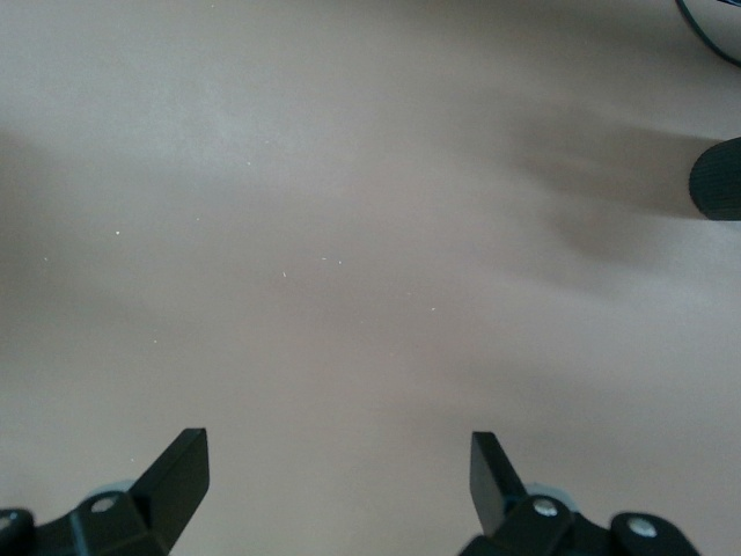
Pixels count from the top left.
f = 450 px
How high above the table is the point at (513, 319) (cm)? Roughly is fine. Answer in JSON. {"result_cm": 0}
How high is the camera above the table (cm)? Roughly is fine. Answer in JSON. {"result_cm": 56}
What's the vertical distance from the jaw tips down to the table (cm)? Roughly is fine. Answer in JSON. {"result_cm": 41}
